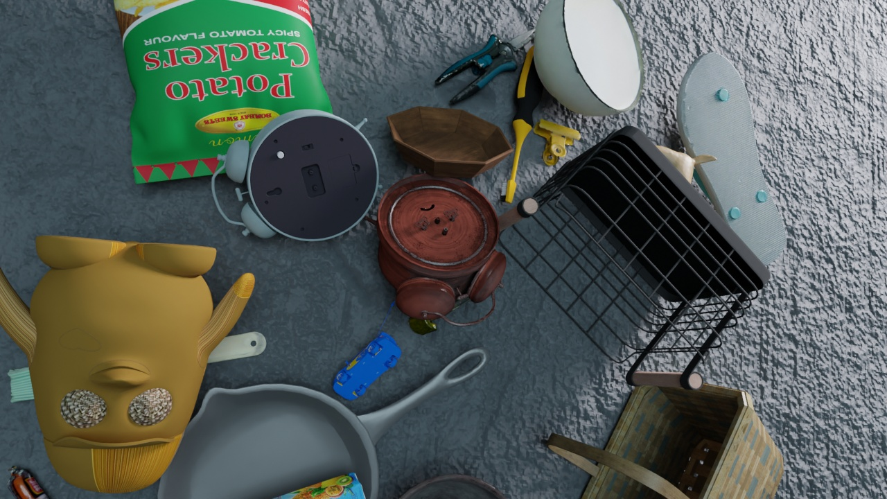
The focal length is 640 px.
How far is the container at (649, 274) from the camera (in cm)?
64.9
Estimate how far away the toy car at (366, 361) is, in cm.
64.2
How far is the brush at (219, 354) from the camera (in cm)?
58.7
